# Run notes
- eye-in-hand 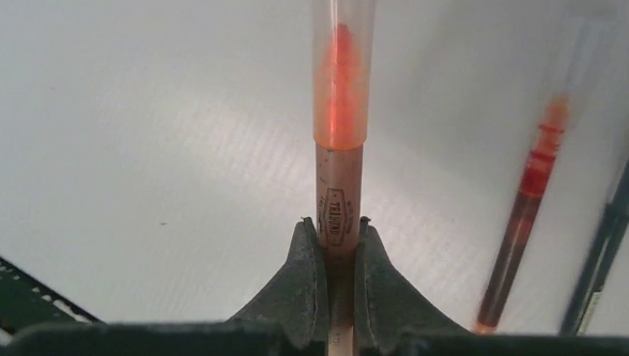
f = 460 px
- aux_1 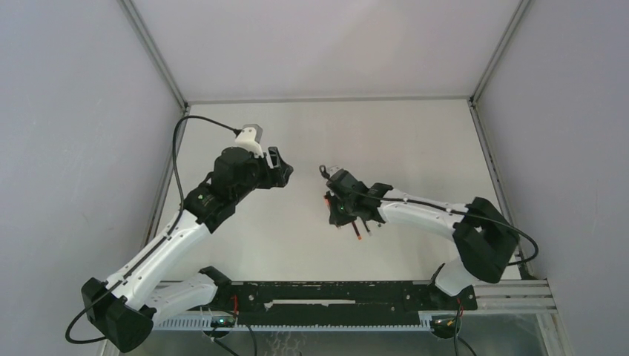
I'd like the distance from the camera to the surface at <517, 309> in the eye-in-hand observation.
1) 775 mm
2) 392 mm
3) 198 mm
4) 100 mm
3) 198 mm
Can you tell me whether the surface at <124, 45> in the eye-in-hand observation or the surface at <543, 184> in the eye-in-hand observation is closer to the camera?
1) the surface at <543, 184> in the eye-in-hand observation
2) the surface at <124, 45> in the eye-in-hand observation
1) the surface at <543, 184> in the eye-in-hand observation
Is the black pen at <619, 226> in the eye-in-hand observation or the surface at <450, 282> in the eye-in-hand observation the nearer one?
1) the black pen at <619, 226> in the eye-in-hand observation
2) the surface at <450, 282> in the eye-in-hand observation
1) the black pen at <619, 226> in the eye-in-hand observation
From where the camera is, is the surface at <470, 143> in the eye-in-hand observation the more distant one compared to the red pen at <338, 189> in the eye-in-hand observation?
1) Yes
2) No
1) Yes
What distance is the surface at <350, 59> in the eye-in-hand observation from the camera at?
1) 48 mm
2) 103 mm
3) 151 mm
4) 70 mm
2) 103 mm
